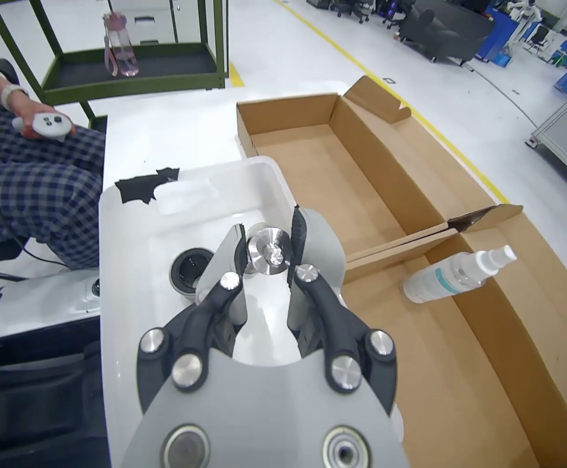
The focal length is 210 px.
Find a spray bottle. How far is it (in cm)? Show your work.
Pixel: (452, 275)
Opposite edges: (453, 255), (465, 292)
Apparent size = √((465 - 453)² + (292 - 255)²) = 39 px
Actual size ≈ 4.2 cm
Depth = focal length × actual size / apparent size = 210 × 4.2 / 39 = 22.6 cm
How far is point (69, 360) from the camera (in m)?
0.503
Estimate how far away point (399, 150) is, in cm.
36.8
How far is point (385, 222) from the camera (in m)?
0.349
